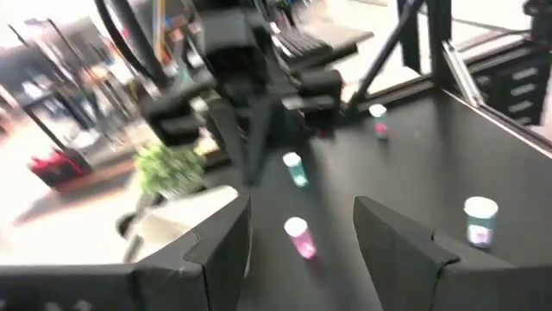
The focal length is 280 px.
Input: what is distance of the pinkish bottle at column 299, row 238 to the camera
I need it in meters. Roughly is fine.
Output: 0.38
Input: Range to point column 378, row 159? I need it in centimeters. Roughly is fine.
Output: 52
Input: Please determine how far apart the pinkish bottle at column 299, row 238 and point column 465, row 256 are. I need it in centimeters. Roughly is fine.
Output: 33
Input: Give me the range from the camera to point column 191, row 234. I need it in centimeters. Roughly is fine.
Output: 7
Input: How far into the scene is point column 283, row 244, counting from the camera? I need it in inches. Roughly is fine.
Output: 17
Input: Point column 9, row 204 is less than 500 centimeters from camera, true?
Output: Yes
